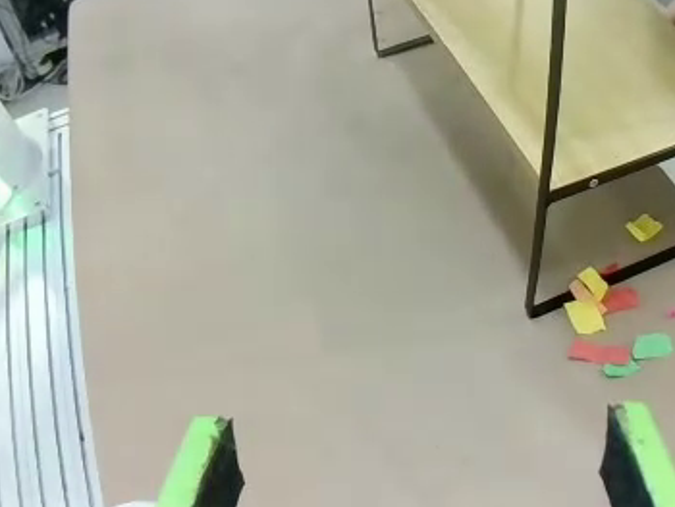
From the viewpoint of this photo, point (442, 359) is 0.571 metres away.
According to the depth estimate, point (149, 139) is 0.794 metres from the camera.
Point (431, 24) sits 0.579 metres from the camera.
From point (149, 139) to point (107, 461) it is 0.390 metres.
